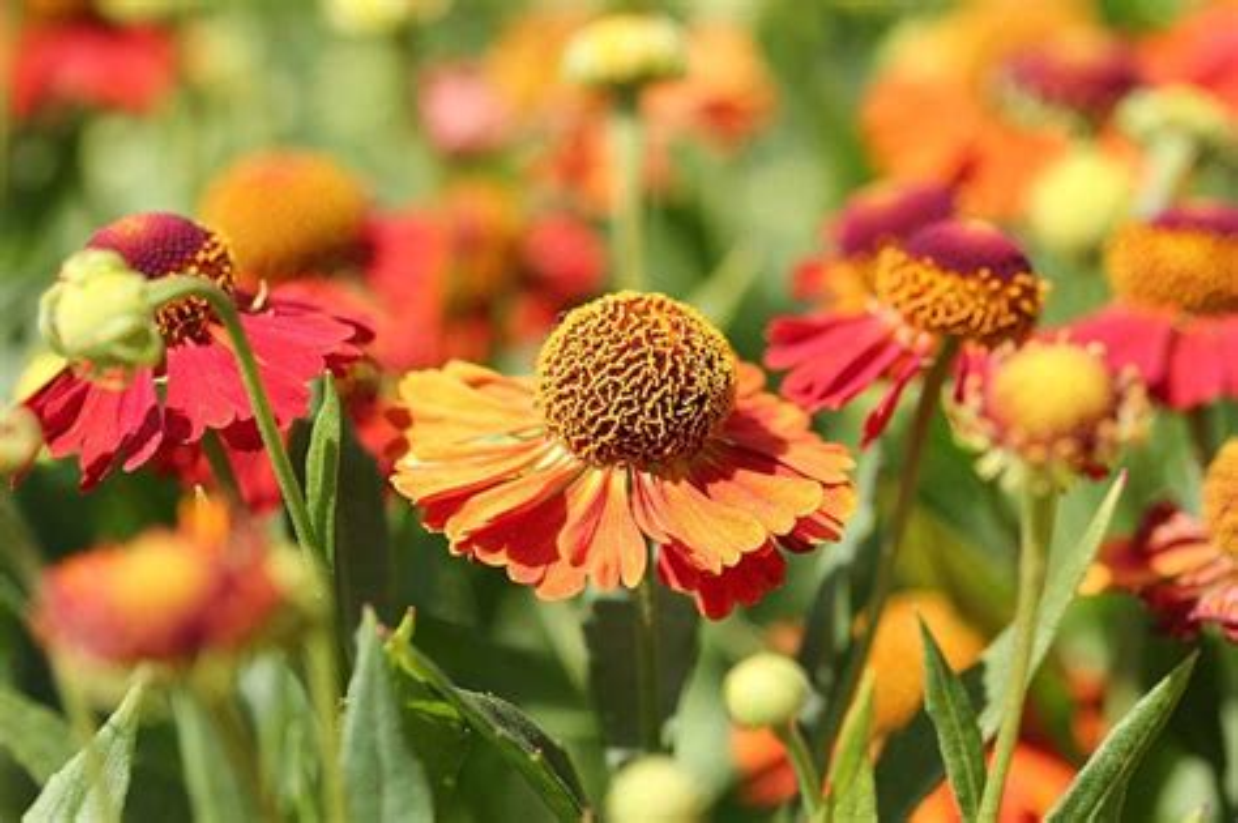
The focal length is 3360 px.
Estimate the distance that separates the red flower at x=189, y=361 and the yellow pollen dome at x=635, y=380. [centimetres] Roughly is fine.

5 centimetres

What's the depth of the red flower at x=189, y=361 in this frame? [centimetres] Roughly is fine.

35 centimetres

